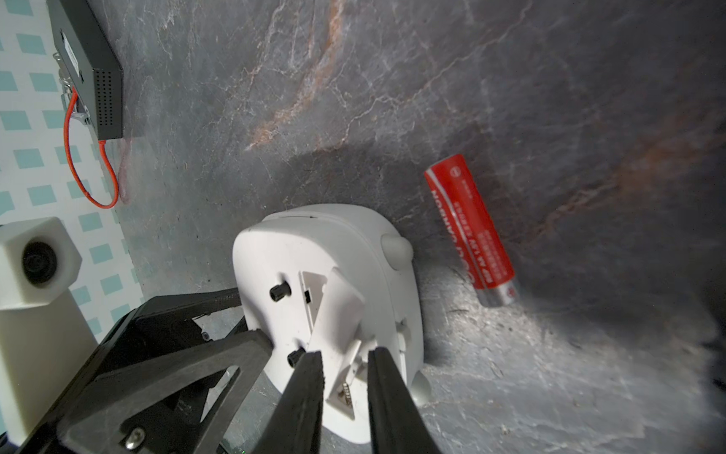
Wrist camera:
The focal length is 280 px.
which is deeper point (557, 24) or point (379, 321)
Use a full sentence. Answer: Given point (557, 24) and point (379, 321), the farther one from the lens is point (379, 321).
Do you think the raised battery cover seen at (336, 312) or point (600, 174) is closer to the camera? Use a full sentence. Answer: Of the raised battery cover seen at (336, 312) and point (600, 174), the one in front from the camera's view is point (600, 174).
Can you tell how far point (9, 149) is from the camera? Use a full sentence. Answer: Point (9, 149) lies at roughly 0.425 metres from the camera.
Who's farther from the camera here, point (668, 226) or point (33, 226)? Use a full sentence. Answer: Between point (33, 226) and point (668, 226), the one that lies farther from the camera is point (33, 226).
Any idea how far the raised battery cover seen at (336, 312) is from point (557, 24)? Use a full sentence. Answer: Taking depth into account, the raised battery cover seen at (336, 312) and point (557, 24) are 0.105 metres apart.
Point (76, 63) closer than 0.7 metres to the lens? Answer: Yes.
